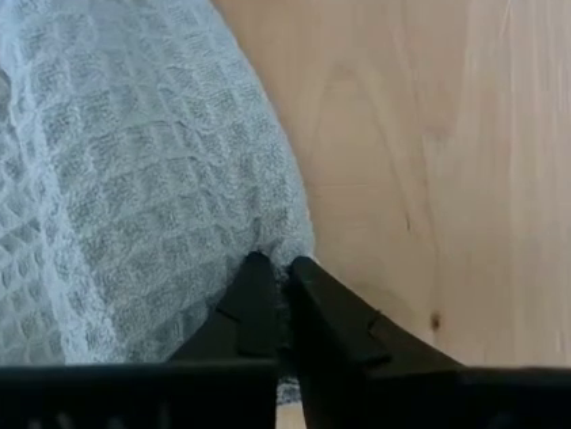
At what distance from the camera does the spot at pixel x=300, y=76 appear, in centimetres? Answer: 10.0 cm
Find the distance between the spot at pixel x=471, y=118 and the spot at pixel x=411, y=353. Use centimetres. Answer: 5.8 cm
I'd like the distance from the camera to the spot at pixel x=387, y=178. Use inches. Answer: 4.0 in
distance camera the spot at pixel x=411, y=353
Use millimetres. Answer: 63 mm
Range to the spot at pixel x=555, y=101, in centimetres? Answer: 9.8 cm
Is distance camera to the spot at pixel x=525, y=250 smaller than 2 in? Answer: No
